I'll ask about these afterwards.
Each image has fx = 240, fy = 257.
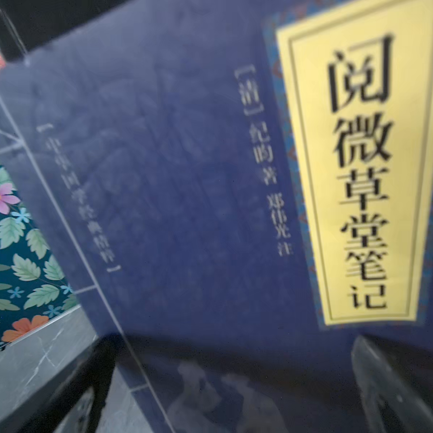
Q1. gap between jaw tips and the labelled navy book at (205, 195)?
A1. 0.060 metres

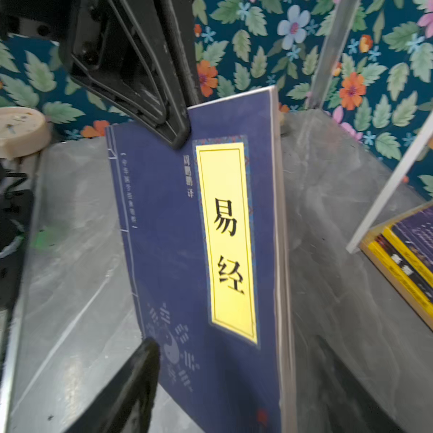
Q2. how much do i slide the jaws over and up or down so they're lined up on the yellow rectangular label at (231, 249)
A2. 0.002 metres right / 0.021 metres up

